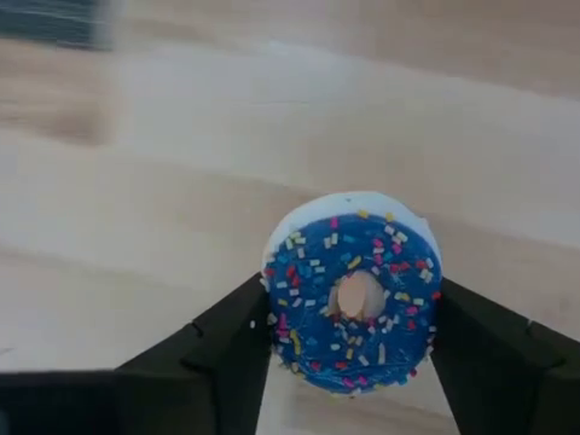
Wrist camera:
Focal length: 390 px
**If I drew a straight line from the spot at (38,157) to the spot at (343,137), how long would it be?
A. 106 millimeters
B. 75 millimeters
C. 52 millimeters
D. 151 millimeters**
A. 106 millimeters

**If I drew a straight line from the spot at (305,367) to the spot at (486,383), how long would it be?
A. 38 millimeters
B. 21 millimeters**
A. 38 millimeters

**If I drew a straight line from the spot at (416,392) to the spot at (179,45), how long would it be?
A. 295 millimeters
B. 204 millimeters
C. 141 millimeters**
C. 141 millimeters

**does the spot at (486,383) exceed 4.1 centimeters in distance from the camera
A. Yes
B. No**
A. Yes

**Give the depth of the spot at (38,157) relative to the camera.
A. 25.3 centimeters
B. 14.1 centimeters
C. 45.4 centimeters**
B. 14.1 centimeters

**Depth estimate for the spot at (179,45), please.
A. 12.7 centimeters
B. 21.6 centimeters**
A. 12.7 centimeters

